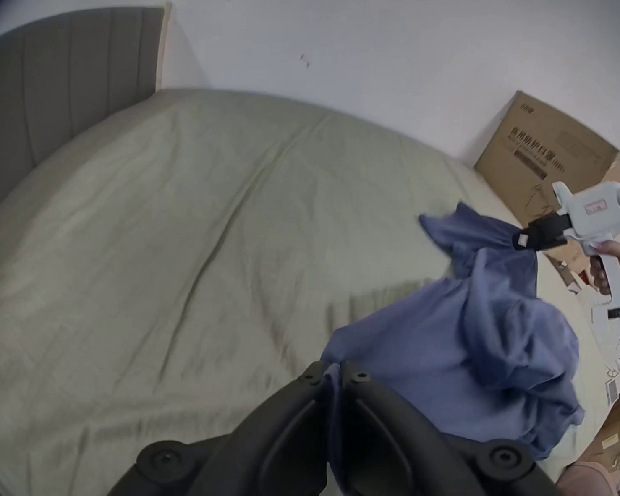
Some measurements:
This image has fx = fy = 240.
Can you tell how far pixel column 366, row 419 is from the camera?
=> 66mm
Based on this photo, what's the distance between pixel column 281, row 405 and pixel column 186, row 233?
=> 244mm
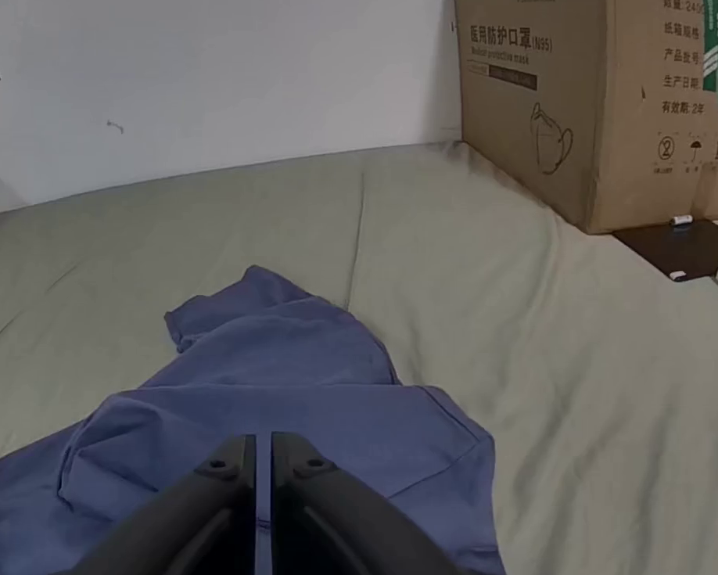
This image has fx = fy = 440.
Can you tell how far pixel column 290, row 310 is from the camera?
=> 504mm
Based on this photo, what's the distance between pixel column 290, row 310 and pixel column 100, row 149?
=> 890mm
